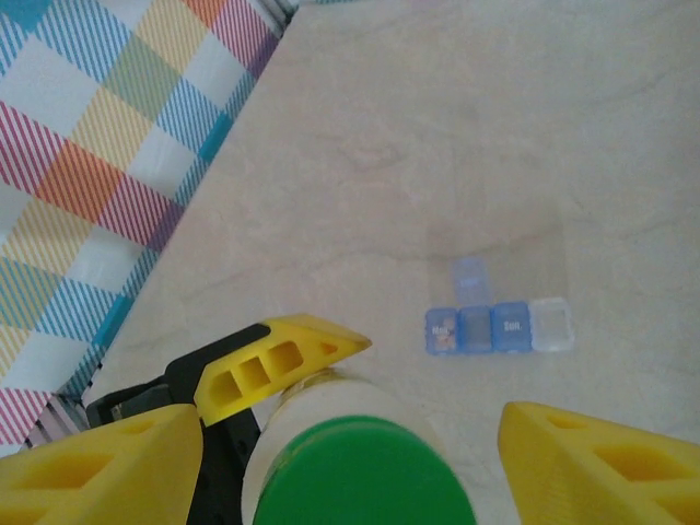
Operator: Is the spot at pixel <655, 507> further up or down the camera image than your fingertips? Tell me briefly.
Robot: In the camera image, the spot at pixel <655, 507> appears further down.
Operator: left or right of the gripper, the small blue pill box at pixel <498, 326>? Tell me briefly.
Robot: Confirmed: right.
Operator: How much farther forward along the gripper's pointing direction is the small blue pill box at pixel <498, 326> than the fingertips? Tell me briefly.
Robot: Still 22.0 cm.
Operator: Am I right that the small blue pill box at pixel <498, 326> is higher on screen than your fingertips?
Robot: Yes.
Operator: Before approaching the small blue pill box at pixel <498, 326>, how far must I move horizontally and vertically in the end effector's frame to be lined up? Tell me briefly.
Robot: Move the gripper 12.1 cm right and 12.5 cm down.
